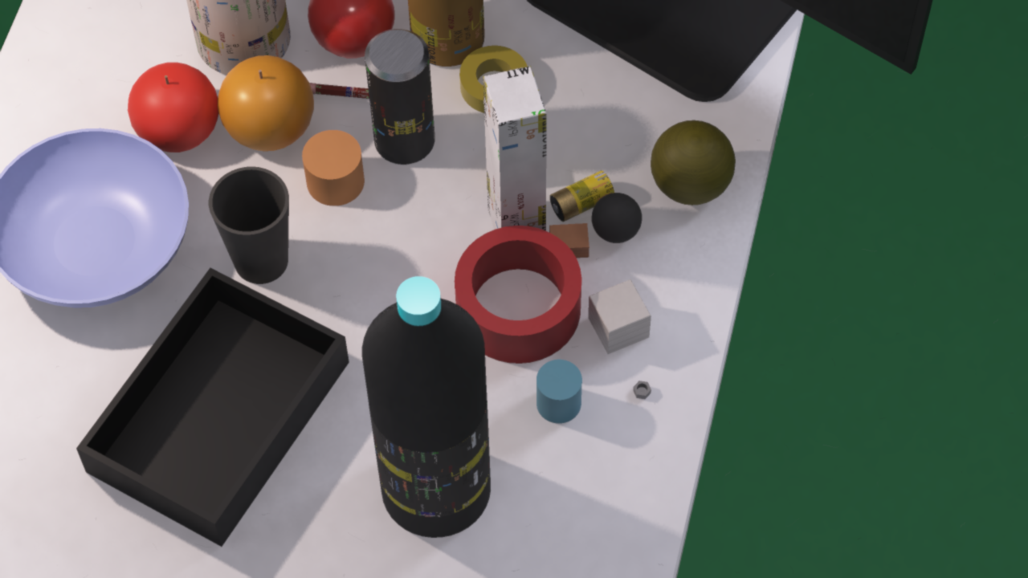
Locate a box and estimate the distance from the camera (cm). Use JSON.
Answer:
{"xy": [515, 149], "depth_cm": 180.5}

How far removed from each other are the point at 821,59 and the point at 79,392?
1524mm

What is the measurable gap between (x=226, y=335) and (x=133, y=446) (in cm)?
12.3

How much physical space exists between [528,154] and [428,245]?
17.0cm

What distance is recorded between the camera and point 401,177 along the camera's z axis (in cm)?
198.1

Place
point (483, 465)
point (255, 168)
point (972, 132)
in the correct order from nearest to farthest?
point (483, 465) → point (255, 168) → point (972, 132)

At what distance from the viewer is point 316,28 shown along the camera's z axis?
200.3 cm

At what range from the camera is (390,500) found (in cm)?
178.8

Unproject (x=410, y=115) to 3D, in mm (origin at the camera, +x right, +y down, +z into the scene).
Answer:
(-87, -146, 1919)

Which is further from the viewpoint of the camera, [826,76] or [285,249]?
[826,76]

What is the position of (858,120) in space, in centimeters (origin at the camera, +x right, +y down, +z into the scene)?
(46.4, -22.6, 307.8)

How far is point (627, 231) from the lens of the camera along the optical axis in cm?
191.7

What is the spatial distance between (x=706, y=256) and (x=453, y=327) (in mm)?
403

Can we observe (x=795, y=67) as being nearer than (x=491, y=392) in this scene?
No

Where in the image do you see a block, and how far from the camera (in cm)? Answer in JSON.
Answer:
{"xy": [573, 238], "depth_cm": 192.8}

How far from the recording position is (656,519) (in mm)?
1818

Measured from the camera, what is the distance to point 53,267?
193.3 centimetres

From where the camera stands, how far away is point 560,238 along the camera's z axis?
1.928m

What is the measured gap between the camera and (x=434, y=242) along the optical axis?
1.947 meters
